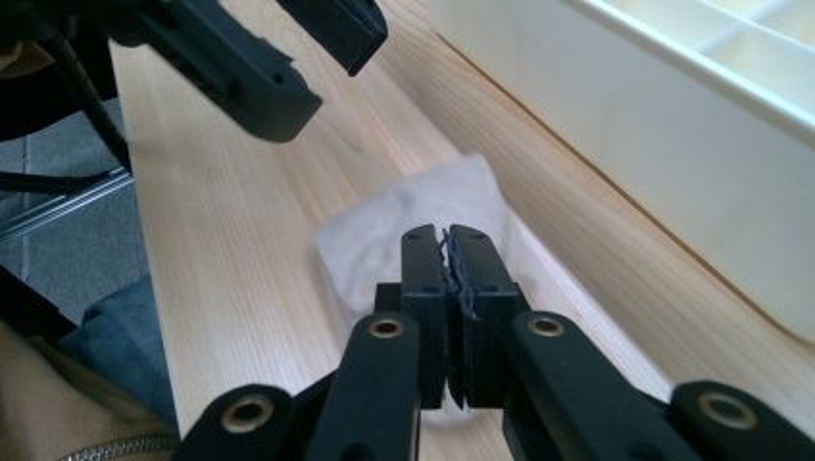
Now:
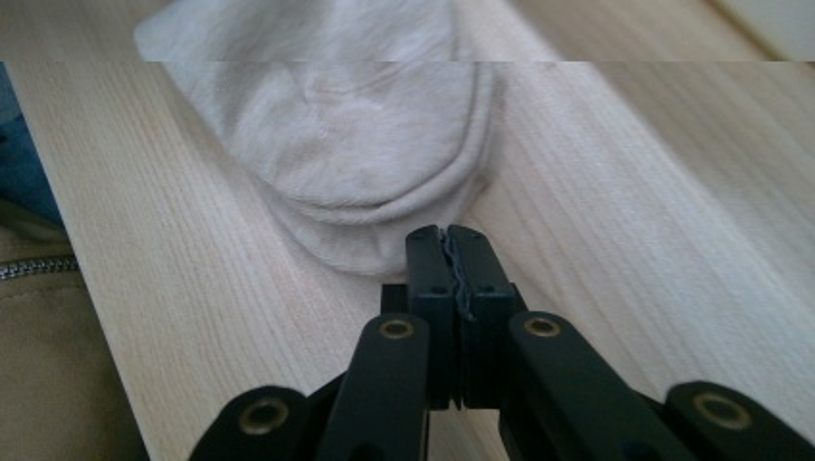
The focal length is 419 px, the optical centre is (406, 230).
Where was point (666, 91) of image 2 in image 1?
[678, 348]
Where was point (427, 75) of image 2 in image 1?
hidden
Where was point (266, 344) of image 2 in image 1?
out of view
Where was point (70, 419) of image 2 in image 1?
out of view
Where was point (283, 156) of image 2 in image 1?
hidden
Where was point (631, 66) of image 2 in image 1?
[647, 325]
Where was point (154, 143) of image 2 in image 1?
[263, 356]
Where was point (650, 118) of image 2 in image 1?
[669, 370]
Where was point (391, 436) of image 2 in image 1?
on the gripper
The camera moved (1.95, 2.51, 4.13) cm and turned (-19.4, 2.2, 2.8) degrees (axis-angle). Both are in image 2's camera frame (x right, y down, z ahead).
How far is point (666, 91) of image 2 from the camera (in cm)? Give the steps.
Match in image 1: (678, 348)
Lens distortion: small
Corrected for the turn = (678, 348) rotated by (19.4, -2.2, -2.8) degrees = (650, 190)
Disparity in y = 190 - 91 = 99 px
Pixels from centre = 190 - 230 = -40 px
Depth = (focal length * move down - pixels from centre * move ahead) / disparity = (419 * 2.51 - (-40) * 4.13) / 99 = (1051.69 - (-165.2)) / 99 = 1216.89 / 99 = 12.3 cm
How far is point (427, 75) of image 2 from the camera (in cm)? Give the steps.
Match in image 1: hidden, so can't triangulate
Estimated depth ≈ 9.9 cm
